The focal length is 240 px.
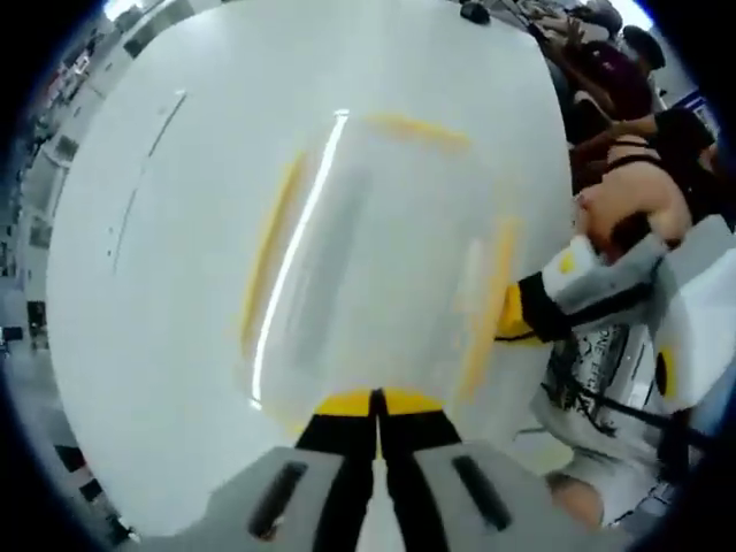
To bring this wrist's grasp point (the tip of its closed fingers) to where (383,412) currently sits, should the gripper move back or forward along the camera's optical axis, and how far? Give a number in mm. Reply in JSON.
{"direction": "back", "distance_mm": 41}

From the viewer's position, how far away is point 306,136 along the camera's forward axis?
0.207 metres

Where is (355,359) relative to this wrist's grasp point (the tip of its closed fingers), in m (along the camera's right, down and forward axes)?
(-0.012, 0.021, 0.074)

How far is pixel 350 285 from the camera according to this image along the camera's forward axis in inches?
7.93

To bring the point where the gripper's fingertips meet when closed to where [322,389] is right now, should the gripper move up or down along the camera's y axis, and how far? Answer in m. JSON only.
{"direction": "down", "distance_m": 0.051}

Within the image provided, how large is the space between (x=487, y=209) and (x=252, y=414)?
306 mm

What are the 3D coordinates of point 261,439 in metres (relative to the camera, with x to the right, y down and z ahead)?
(-0.116, 0.171, 0.190)

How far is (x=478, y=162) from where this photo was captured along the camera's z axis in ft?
0.691

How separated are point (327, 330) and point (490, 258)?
0.526 feet

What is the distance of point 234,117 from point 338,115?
0.131m

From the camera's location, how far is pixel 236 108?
0.679 feet

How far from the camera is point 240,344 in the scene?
196 millimetres

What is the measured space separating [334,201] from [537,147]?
0.254 m

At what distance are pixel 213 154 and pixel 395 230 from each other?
220mm

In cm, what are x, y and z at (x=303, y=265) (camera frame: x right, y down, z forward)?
(-6.0, -0.9, 20.1)

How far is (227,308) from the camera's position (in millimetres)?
197

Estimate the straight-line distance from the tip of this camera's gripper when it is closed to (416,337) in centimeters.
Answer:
8.7

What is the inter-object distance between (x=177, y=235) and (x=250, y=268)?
4.26 inches

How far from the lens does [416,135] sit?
0.210 m

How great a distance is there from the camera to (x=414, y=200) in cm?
20.6

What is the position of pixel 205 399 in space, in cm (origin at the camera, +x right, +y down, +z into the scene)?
(-18.2, 13.4, 19.0)

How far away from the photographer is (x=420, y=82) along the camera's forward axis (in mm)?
214
